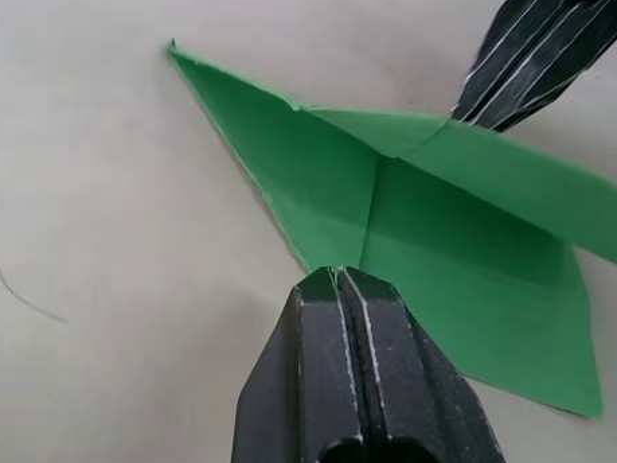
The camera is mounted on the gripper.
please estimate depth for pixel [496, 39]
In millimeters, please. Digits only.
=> 150
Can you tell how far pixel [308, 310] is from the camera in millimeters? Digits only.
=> 71
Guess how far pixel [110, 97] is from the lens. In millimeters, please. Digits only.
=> 145
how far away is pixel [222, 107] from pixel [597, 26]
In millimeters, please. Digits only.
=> 104
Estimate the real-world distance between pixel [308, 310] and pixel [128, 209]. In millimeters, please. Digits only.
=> 71
